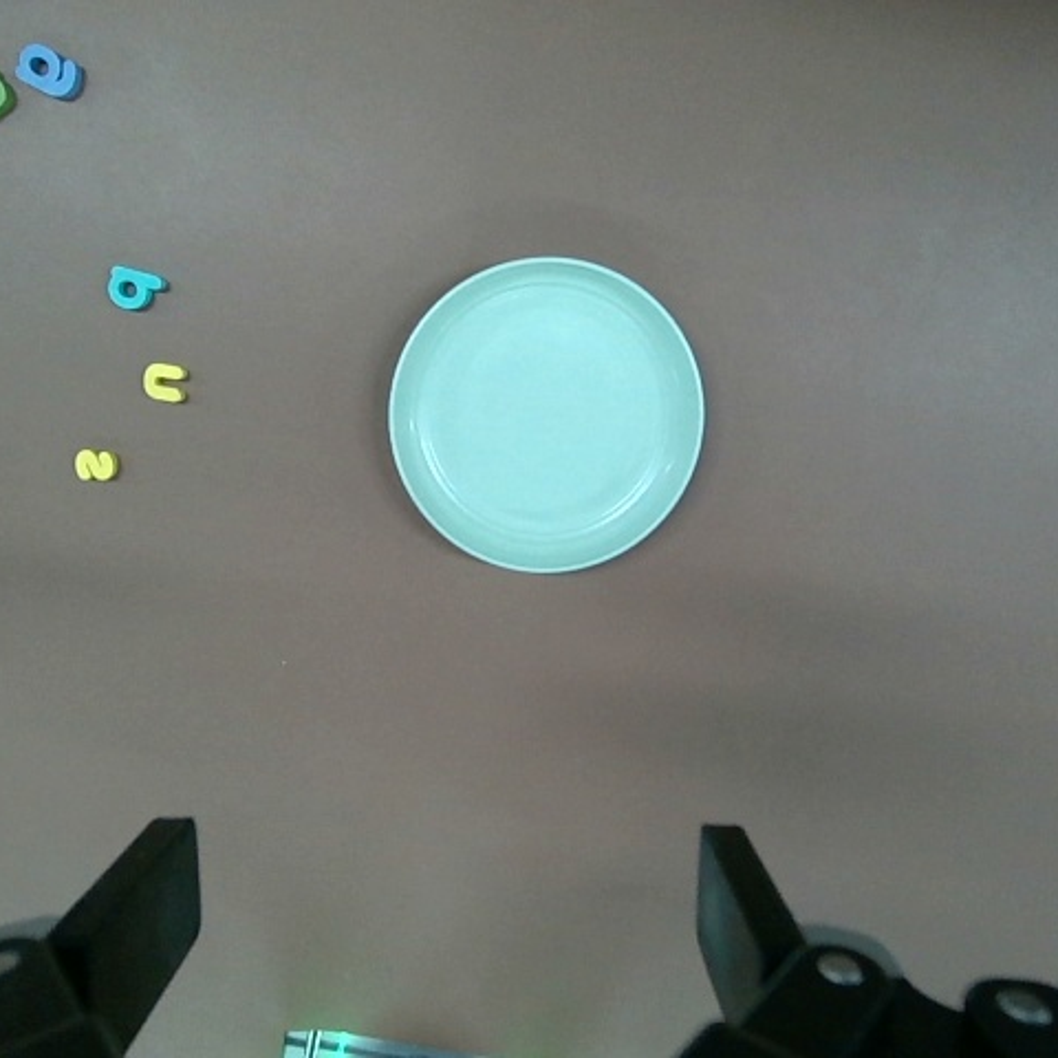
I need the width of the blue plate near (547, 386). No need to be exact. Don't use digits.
twenty centimetres

